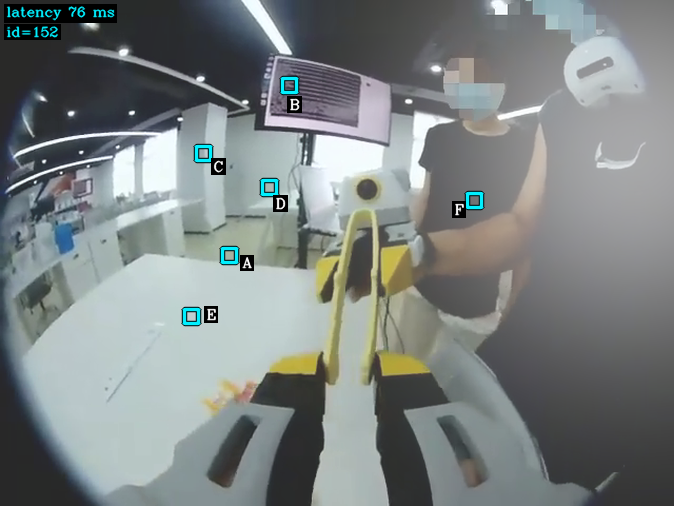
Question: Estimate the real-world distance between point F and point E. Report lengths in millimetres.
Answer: 832 mm

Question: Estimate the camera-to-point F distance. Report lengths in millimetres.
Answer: 489 mm

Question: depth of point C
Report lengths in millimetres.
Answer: 3154 mm

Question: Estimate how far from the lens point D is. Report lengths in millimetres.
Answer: 4490 mm

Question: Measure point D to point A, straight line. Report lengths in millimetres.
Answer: 2309 mm

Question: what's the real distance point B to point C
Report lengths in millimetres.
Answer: 3691 mm

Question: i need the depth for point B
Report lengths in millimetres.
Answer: 639 mm

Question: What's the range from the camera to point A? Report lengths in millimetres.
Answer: 2734 mm

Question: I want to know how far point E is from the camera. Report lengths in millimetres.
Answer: 506 mm

